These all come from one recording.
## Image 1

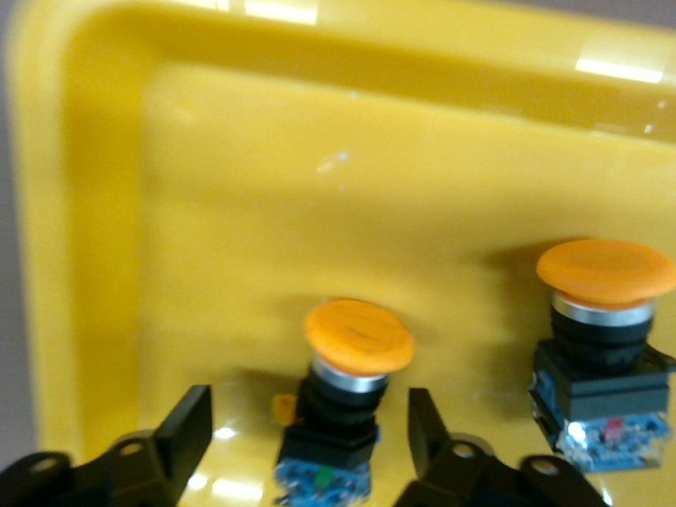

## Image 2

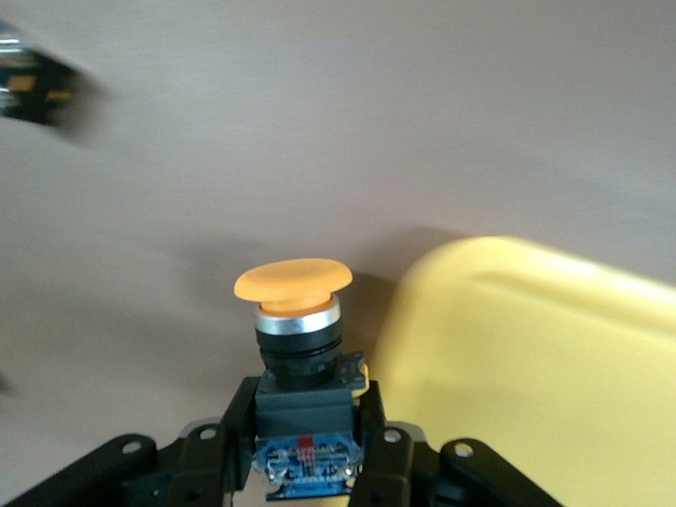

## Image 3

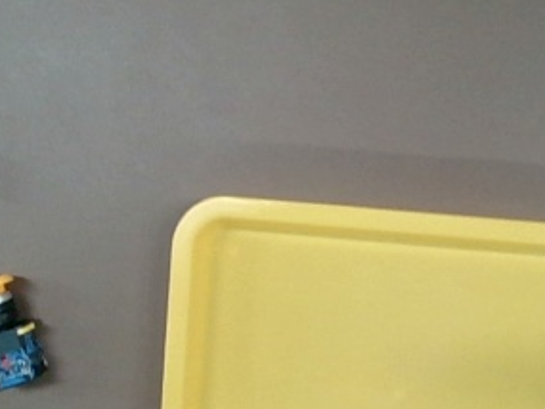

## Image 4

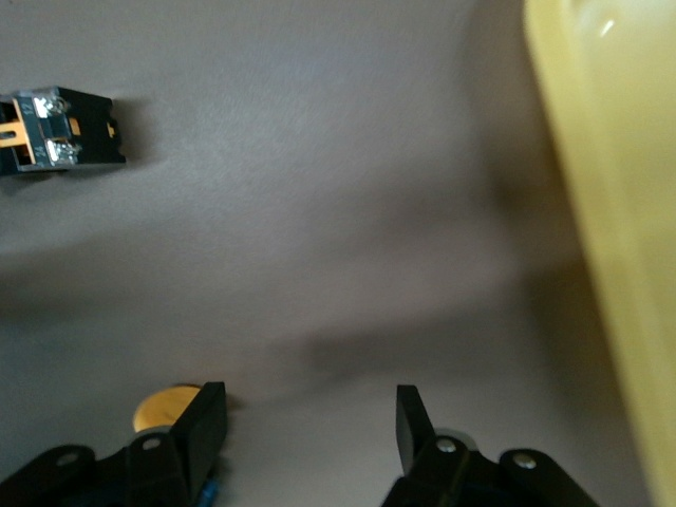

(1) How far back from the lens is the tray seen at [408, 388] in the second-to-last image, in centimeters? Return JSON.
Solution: {"estimate_cm": 52.2}
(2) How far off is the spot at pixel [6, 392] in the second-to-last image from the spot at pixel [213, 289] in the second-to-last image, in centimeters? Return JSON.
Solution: {"estimate_cm": 17.7}
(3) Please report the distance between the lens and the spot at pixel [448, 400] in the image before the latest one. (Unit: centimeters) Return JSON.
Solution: {"estimate_cm": 51.9}
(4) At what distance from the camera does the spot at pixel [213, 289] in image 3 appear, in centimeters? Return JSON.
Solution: {"estimate_cm": 53.5}
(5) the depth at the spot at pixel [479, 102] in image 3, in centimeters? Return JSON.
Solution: {"estimate_cm": 51.2}
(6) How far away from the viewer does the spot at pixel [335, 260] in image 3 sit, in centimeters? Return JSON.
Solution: {"estimate_cm": 52.4}
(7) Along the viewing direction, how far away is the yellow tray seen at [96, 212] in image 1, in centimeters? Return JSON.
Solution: {"estimate_cm": 13.5}
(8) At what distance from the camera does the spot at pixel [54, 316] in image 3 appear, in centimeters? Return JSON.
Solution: {"estimate_cm": 55.1}
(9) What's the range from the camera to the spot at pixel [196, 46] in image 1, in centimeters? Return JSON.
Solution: {"estimate_cm": 12.3}
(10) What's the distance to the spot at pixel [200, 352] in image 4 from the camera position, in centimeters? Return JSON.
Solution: {"estimate_cm": 20.6}
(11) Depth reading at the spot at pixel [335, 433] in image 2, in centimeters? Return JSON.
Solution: {"estimate_cm": 13.5}
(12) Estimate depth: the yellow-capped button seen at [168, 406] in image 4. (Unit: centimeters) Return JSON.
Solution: {"estimate_cm": 19.5}
